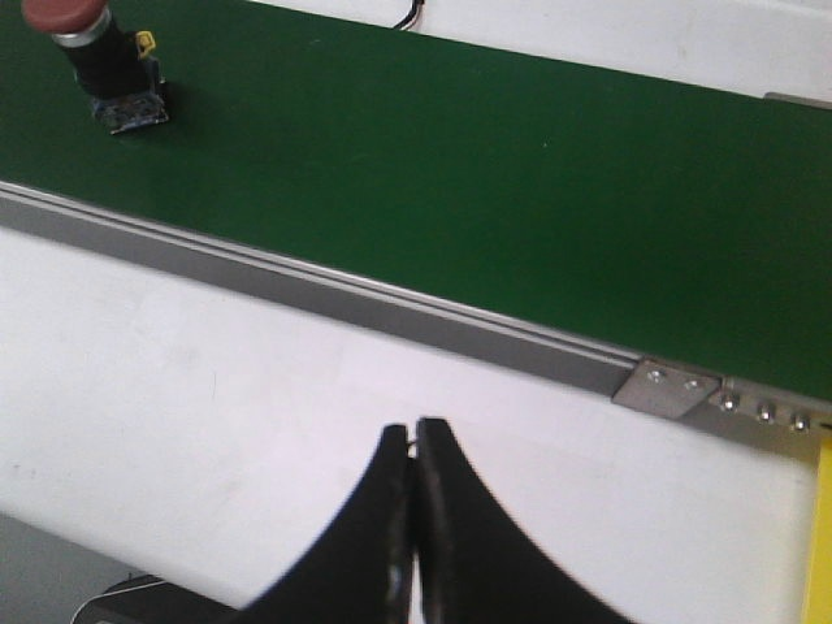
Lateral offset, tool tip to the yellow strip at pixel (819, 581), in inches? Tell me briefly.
From here, 6.7 inches right.
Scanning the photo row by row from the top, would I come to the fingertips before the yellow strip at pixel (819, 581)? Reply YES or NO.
YES.
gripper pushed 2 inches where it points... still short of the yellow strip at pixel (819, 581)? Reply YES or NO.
YES
